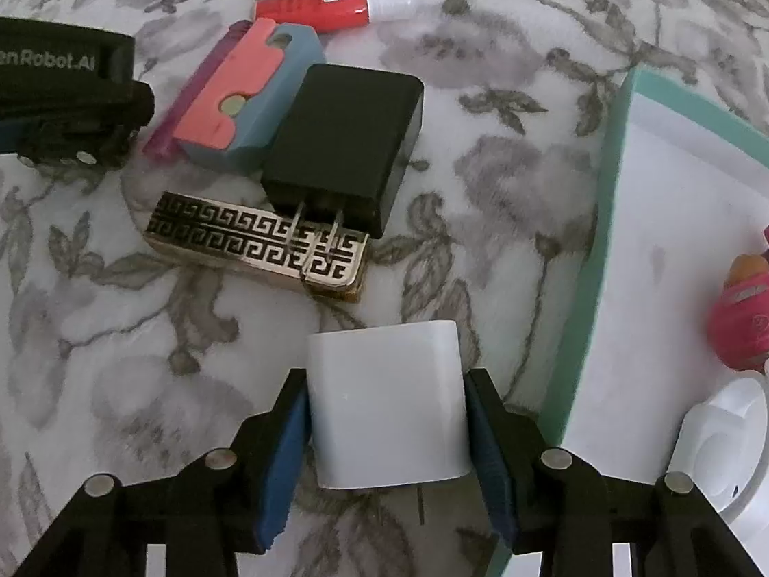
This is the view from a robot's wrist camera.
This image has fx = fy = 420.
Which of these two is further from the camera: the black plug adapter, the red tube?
the red tube
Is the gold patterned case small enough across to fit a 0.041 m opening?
yep
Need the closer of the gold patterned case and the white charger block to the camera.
the white charger block
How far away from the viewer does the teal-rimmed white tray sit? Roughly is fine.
0.12 m
